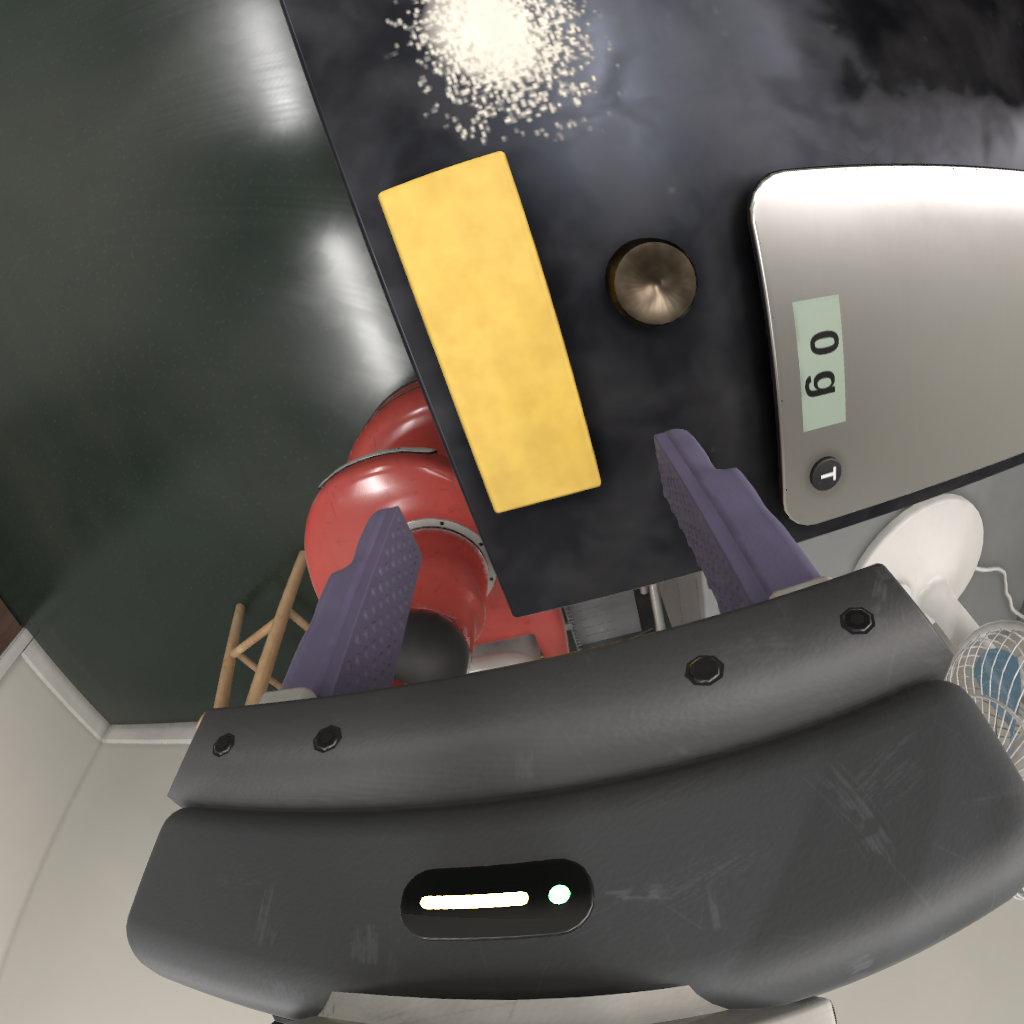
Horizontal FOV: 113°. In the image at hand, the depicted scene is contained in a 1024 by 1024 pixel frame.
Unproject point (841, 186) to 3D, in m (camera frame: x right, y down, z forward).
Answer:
(0.134, -0.132, 0.151)

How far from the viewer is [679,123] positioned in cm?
15.8

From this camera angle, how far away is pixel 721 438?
0.753 ft

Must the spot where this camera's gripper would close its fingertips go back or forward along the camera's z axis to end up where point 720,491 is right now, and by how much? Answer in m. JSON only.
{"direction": "back", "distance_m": 0.046}

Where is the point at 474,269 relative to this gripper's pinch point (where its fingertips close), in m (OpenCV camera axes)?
(-0.020, -0.087, 0.027)

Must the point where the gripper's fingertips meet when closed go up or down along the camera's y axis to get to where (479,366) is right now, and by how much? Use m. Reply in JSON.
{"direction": "up", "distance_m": 0.054}

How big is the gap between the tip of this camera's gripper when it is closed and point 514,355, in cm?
7.3

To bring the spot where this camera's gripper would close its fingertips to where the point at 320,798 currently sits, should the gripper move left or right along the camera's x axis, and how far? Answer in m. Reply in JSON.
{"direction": "left", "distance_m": 0.030}

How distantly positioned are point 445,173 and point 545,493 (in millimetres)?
140

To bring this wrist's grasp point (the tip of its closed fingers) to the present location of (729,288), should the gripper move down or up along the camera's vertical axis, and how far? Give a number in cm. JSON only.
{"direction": "up", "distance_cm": 9.1}

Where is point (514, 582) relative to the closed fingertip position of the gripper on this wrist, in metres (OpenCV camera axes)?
(-0.004, 0.041, 0.120)

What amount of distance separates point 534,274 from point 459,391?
5.6cm

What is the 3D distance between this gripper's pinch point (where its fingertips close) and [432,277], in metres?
0.096

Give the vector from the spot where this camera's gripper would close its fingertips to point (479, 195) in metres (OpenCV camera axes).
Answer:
(-0.018, -0.112, 0.012)

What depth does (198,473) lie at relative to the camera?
1069 millimetres

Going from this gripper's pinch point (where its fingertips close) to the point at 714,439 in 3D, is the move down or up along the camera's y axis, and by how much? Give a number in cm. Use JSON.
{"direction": "up", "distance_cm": 3.0}

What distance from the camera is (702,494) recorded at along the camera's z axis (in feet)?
0.359

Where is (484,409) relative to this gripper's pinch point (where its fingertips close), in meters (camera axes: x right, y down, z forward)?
(-0.017, -0.038, 0.056)

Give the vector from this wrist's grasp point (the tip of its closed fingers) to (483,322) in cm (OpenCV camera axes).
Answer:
(-1.7, -6.9, 3.8)

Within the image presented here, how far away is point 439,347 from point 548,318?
44 mm
